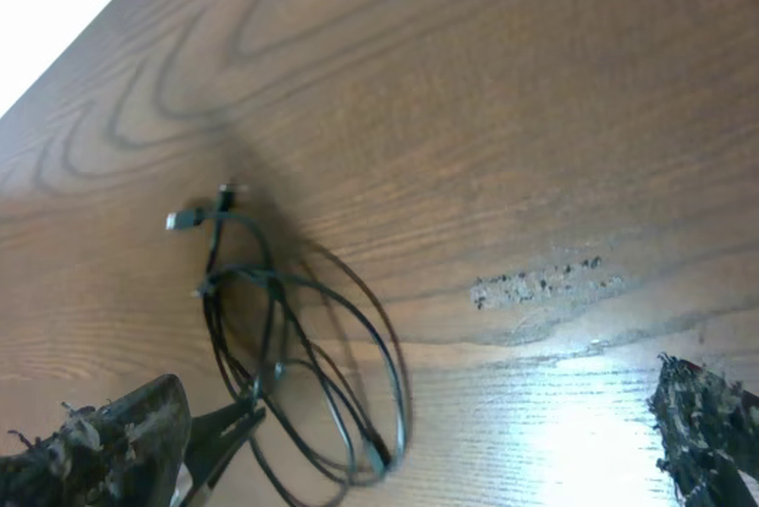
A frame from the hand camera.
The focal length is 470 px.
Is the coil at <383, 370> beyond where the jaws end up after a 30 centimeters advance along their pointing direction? No.
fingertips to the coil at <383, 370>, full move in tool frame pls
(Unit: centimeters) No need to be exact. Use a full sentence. The TCP reaches the coil at <383, 370> after a tool-frame translation of 2 centimeters left, 14 centimeters down and 18 centimeters forward.
